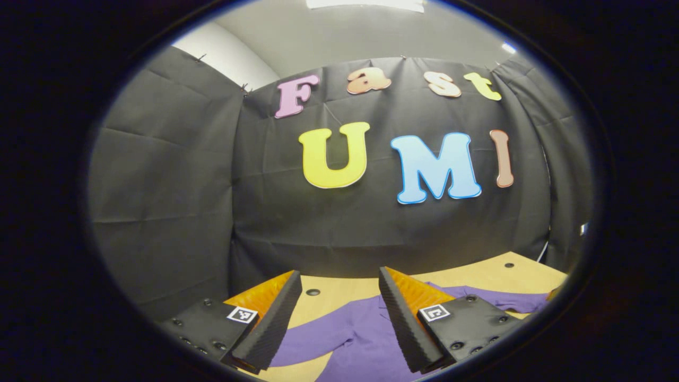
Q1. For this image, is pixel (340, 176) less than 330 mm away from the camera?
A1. no

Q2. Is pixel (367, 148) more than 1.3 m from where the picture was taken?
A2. no

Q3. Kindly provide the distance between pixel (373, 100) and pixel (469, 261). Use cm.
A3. approximately 106.6 cm

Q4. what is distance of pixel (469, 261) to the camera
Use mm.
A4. approximately 601 mm

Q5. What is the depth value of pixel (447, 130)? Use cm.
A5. approximately 63.9 cm

